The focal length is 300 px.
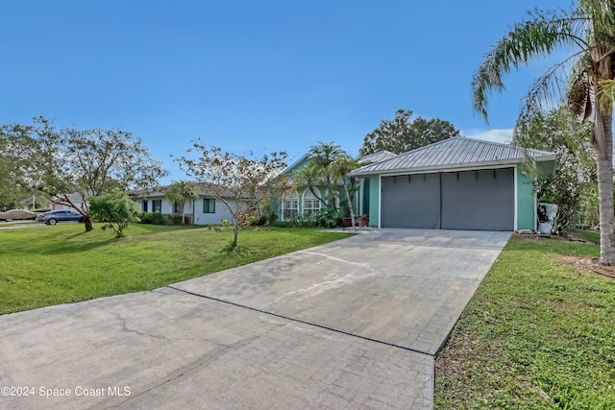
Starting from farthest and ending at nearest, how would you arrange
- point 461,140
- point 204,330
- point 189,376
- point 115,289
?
point 461,140 → point 115,289 → point 204,330 → point 189,376

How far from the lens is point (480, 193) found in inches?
531

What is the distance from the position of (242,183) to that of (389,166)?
26.2ft

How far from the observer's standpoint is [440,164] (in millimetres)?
13453

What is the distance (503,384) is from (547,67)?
26.2ft

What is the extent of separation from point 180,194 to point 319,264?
19.8 m

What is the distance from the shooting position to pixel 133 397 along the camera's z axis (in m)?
2.56

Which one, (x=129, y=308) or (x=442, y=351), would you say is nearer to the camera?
(x=442, y=351)

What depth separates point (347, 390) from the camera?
265 cm

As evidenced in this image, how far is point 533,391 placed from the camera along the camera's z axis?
2637 mm

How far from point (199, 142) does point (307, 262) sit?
529 cm

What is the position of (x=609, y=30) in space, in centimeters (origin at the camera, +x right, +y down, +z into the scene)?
(543, -315, 545)

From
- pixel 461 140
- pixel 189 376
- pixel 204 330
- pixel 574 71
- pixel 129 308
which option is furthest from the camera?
pixel 461 140

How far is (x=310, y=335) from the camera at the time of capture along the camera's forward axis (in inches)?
149

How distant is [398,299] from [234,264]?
4596 millimetres

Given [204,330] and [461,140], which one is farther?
[461,140]

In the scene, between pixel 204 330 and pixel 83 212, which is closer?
pixel 204 330

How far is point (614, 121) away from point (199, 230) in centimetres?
1671

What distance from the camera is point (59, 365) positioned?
309 centimetres

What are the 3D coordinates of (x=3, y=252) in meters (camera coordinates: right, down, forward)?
(-10.96, 1.70, 10.92)

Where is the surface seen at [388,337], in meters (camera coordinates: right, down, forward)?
(0.98, 1.61, 3.67)

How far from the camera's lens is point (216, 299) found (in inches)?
213

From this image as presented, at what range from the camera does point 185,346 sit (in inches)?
139
